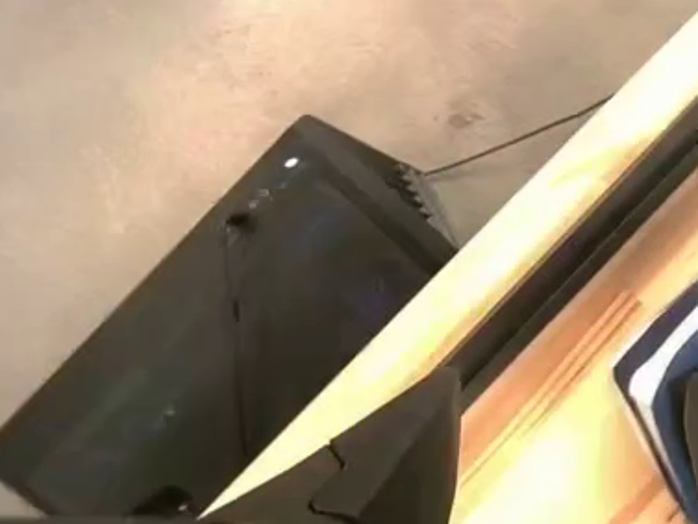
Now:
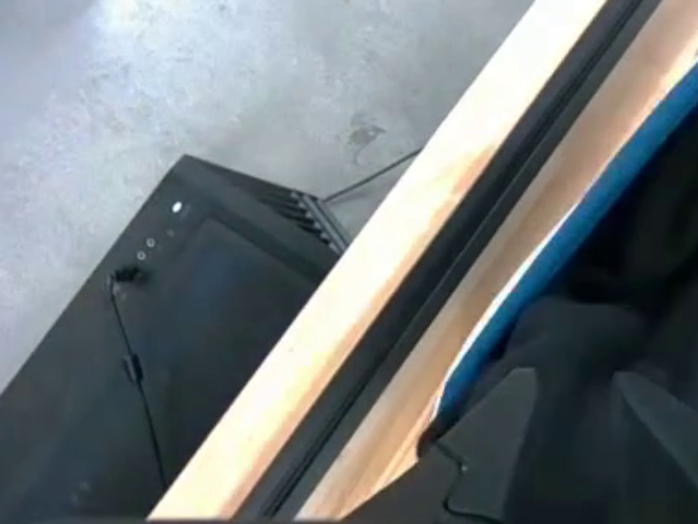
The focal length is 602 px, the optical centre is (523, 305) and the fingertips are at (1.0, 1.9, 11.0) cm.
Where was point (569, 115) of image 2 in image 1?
out of view
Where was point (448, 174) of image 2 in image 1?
[599, 162]
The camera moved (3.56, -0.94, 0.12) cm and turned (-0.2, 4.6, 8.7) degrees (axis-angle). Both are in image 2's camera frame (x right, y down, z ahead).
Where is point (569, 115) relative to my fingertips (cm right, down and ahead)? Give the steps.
Match in image 1: out of view, so can't triangulate
Depth by eye ≈ 26.3 cm
Right of the camera = (x − centre x) × depth / focal length = (569 − 523) × 26.3 / 602 = 2.0 cm
Down from the camera = (y − centre y) × depth / focal length = (115 − 305) × 26.3 / 602 = -8.3 cm
Offset = (right, down, depth) − fingertips = (2.0, -8.3, 26.3) − (1.0, 1.9, 11.0) = (1.0, -10.2, 15.3) cm
Would closing now pinch that exact spot? no
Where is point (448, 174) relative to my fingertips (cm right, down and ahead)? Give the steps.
Match in image 1: (599, 162)
Lens distortion: small
With the camera's turn undone = (599, 162) rotated by (0.2, -4.6, -8.7) degrees = (528, 154)
Disparity in x = 528 − 448 = 80 px
Pixels from centre = 528 − 523 = 5 px
Depth = (focal length × move right − pixels from centre × move ahead) / disparity = (602 × 3.56 − 5 × 0.12) / 80 = (2143.12 − 0.6) / 80 = 2142.52 / 80 = 26.8 cm
Right of the camera = (x − centre x) × depth / focal length = (448 − 523) × 26.8 / 602 = -3.3 cm
Down from the camera = (y − centre y) × depth / focal length = (174 − 305) × 26.8 / 602 = -5.8 cm
Offset = (right, down, depth) − fingertips = (-3.3, -5.8, 26.8) − (1.0, 1.9, 11.0) = (-4.3, -7.7, 15.8) cm
Would closing now pinch that exact spot? no
